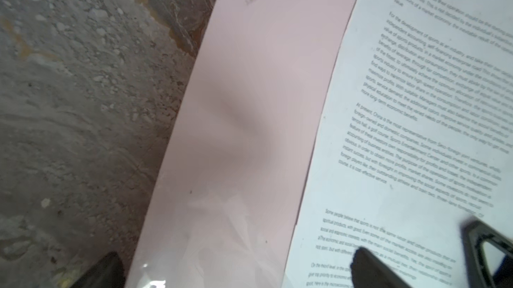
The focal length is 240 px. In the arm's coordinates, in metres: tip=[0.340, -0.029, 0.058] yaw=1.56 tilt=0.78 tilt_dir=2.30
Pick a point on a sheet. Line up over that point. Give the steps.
Sheet: at (448, 120)
Where the gripper would land: (184, 228)
Offset right in the picture ≈ 0.197 m
Offset up in the picture ≈ 0.058 m
Picture right, in the arm's axes = (cos(yaw), sin(yaw)) = (cos(1.56), sin(1.56)) = (0.011, 1.000)
Picture up, in the arm's axes = (-sin(yaw), cos(yaw)) = (-1.000, 0.011)
Move = offset right · picture right + offset up · picture up = 0.197 · (0.011, 1.000) + 0.058 · (-1.000, 0.011) = (-0.056, 0.198) m
Target = tip + move = (0.340, -0.029) + (-0.056, 0.198) = (0.284, 0.169) m
Length of the move = √((-0.056)² + 0.198²) = 0.206 m
Lined up before moving (within 0.02 m)? 0.206 ≥ 0.02, so no
